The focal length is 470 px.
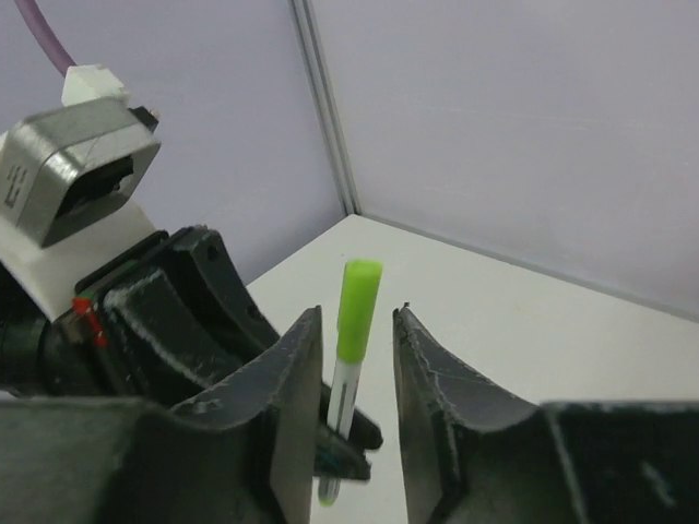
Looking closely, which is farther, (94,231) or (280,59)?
(280,59)

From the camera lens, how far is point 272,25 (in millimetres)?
801

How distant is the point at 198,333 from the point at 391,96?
2.281 ft

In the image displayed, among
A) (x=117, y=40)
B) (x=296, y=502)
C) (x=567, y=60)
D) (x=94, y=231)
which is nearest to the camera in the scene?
(x=296, y=502)

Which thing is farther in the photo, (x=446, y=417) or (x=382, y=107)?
(x=382, y=107)

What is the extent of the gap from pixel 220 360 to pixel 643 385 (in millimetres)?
530

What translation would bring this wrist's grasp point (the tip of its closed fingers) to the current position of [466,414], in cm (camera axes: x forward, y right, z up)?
(-8.2, 1.4, -0.5)

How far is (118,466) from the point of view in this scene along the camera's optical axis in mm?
33

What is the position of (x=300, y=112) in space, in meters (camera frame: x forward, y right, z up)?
(0.895, -0.091, 0.282)

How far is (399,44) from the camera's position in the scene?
0.725 metres

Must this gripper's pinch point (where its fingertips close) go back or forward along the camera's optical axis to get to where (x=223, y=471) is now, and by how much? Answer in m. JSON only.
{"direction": "back", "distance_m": 0.098}

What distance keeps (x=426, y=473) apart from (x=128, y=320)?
12.6 cm

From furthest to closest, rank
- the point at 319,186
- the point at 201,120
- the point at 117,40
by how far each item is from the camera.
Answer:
the point at 319,186
the point at 201,120
the point at 117,40

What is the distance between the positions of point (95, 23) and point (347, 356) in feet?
2.208

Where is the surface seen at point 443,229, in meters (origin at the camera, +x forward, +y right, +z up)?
(0.877, 0.177, 0.060)

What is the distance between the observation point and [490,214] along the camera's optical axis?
77.7 cm

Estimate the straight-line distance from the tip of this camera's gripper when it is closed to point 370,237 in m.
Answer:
0.776

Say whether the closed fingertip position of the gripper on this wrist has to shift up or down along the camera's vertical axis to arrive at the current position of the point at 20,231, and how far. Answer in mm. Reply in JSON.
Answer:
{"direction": "up", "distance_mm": 27}

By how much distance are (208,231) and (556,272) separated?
655 millimetres

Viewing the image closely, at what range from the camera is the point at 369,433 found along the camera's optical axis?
206 mm

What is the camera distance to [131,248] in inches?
7.55

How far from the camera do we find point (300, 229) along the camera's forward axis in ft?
3.223

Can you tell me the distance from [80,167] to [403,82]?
2.278ft

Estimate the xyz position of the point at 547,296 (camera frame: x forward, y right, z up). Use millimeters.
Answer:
(683, 291, -50)

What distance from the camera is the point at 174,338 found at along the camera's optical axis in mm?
173

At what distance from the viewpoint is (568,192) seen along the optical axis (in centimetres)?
65.3
